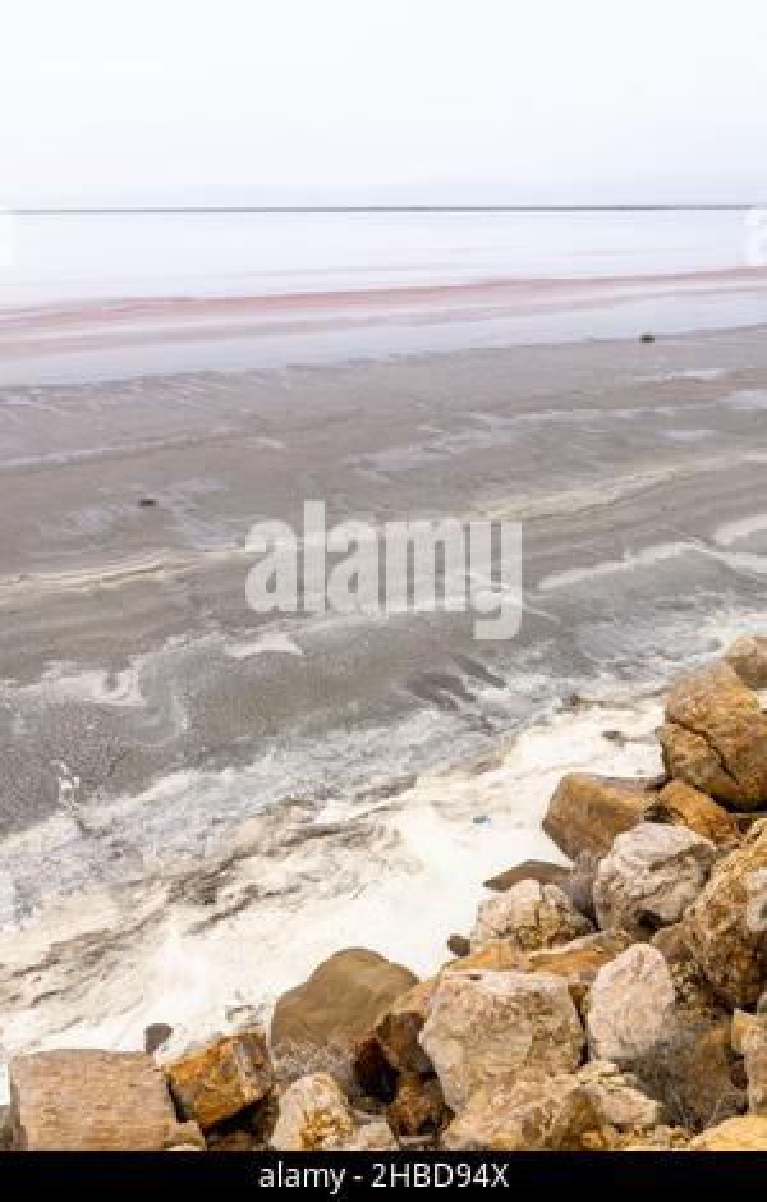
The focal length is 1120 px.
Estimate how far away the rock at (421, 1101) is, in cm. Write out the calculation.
Endpoints: (413, 1072), (413, 1138)
True size ≈ 29.1 cm
Apparent size = 1138 − 1072 = 66 px
Distance = focal length × true size ÷ apparent size = 1120 × 29.1 ÷ 66 = 493.8 cm
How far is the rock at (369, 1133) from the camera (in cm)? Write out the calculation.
Endpoints: (341, 1144), (398, 1143)
True size ≈ 22.4 cm
Apparent size = √((398 − 341)² + (1144 − 1143)²) = 57 px
Distance = focal length × true size ÷ apparent size = 1120 × 22.4 ÷ 57 = 440.1 cm
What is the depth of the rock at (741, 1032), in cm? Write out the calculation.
Endpoints: (750, 1013), (735, 1052)
True size ≈ 17.6 cm
Apparent size = √((750 − 735)² + (1052 − 1013)²) = 42 px
Distance = focal length × true size ÷ apparent size = 1120 × 17.6 ÷ 42 = 469.3 cm
